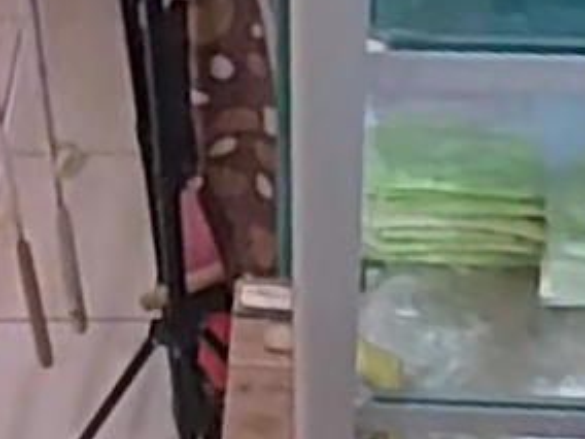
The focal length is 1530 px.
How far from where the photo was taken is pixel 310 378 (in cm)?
69.9

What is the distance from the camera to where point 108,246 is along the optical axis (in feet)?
6.65

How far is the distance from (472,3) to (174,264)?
0.72m

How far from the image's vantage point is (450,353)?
3.022 ft

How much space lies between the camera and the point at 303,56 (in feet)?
1.94

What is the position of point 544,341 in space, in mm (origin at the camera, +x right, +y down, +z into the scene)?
(146, 70, 883)

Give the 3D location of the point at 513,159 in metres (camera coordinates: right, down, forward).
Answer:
(0.125, -0.033, 0.867)

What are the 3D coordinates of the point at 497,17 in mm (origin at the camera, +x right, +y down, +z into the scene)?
(125, -123, 950)

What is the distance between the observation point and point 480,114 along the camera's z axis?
905 millimetres

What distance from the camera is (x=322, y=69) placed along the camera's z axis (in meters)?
0.60

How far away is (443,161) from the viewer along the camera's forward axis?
86.2cm

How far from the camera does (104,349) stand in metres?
2.10

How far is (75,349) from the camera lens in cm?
209.2
